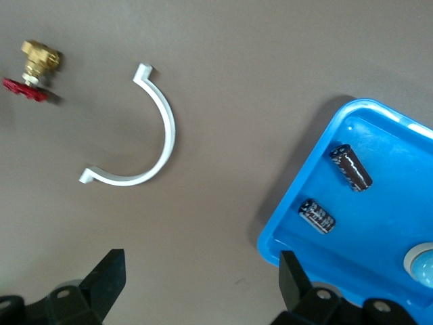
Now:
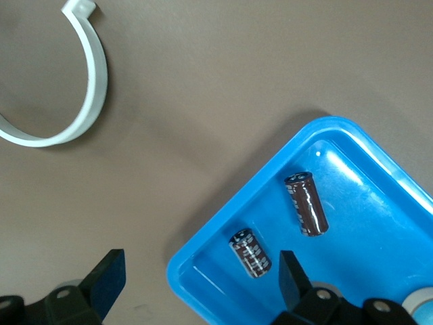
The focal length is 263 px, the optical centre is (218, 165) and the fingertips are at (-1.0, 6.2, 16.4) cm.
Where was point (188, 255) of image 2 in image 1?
[271, 231]
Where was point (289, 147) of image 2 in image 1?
[328, 131]
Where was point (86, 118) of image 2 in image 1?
[169, 152]
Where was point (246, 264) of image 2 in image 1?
[316, 225]
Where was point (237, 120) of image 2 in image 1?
[281, 120]
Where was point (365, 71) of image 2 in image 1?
[371, 56]
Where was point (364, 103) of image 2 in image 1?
[375, 80]
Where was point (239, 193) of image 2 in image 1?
[299, 175]
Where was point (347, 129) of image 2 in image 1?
[367, 104]
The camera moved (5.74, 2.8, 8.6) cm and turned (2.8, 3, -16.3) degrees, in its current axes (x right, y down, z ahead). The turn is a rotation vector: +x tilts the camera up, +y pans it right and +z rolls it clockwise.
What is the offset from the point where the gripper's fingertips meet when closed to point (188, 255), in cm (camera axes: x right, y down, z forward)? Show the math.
Match in image 1: (271, 231)
Lens distortion: small
With the camera's turn undone = (271, 231) rotated by (-2.8, -3, 16.3) degrees = (235, 255)
Shift in x = 235 - 188 = 47 px
Pixels from centre = 235 - 218 = 17 px
Depth = (focal length * move right - pixels from centre * move ahead) / shift = (263 * 5.74 - 17 * 8.6) / 47 = (1509.62 - 146.2) / 47 = 1363.42 / 47 = 29.0 cm
Right of the camera = (x - centre x) * depth / focal length = (188 - 218) * 29.0 / 263 = -3.3 cm
Down from the camera = (y - centre y) * depth / focal length = (255 - 165) * 29.0 / 263 = 9.9 cm
Offset = (right, down, depth) - fingertips = (-3.3, 9.9, 29.0) - (-1.0, 6.2, 16.4) = (-2.3, 3.7, 12.6) cm
Would closing now pinch that exact spot? no
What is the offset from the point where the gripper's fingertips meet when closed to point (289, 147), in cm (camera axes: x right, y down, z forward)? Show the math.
Match in image 1: (328, 131)
Lens distortion: small
With the camera's turn undone = (328, 131) rotated by (-2.8, -3, 16.3) degrees = (315, 174)
Shift in y = 174 - 147 = 27 px
Pixels from centre = 174 - 165 = 9 px
Depth = (focal length * move down - pixels from centre * move ahead) / shift = (263 * 2.8 - 9 * 8.6) / 27 = (736.4 - 77.4) / 27 = 659 / 27 = 24.4 cm
Right of the camera = (x - centre x) * depth / focal length = (289 - 218) * 24.4 / 263 = 6.6 cm
Down from the camera = (y - centre y) * depth / focal length = (147 - 165) * 24.4 / 263 = -1.7 cm
Offset = (right, down, depth) - fingertips = (6.6, -1.7, 24.4) - (-1.0, 6.2, 16.4) = (7.6, -7.9, 8.0) cm
Would closing now pinch that exact spot? no
